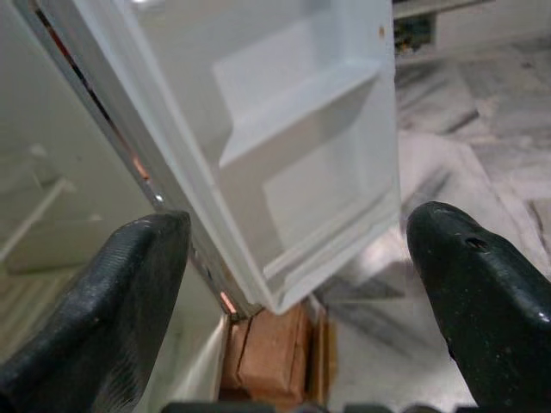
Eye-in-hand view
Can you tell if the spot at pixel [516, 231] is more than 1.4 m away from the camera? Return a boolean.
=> False
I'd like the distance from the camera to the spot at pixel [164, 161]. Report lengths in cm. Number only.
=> 46
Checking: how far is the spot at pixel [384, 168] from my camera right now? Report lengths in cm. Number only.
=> 69
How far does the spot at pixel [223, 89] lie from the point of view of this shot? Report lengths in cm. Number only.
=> 50
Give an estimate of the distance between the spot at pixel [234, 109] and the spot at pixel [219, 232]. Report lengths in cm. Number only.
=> 18
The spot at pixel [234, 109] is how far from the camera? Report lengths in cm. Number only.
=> 52
